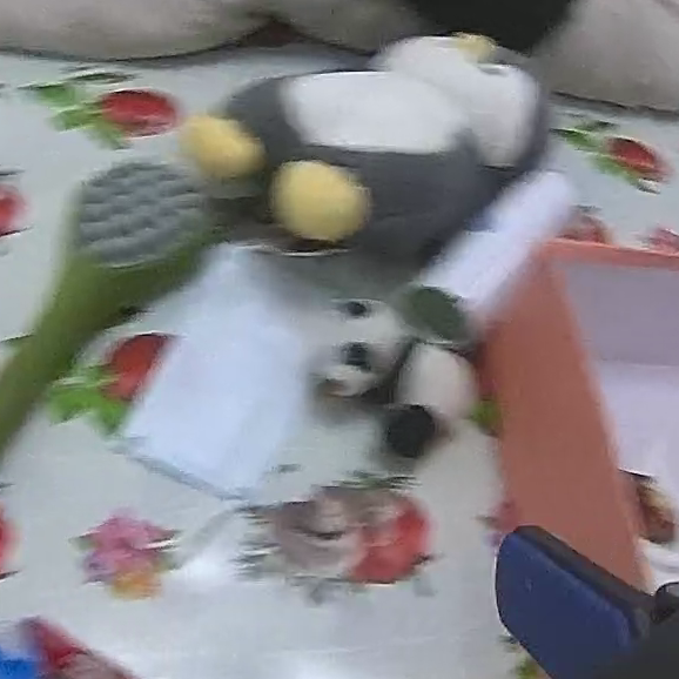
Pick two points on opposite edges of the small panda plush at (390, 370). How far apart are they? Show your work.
Actual size: about 10.5 cm
Endpoints: (336, 318), (452, 429)
Size in pixels = sqrt((452 - 336)^2 + (429 - 318)^2) = 161 px
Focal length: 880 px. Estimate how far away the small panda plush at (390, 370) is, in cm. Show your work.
Distance from the camera = focal length * actual size / size in pixels = 880 * 10.5 / 161 = 57.4 cm
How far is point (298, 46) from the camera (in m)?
0.815
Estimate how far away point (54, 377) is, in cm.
55.7
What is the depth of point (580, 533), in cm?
45.9
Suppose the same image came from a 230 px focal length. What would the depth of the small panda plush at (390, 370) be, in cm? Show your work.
Distance from the camera = focal length * actual size / size in pixels = 230 * 10.5 / 161 = 15.0 cm
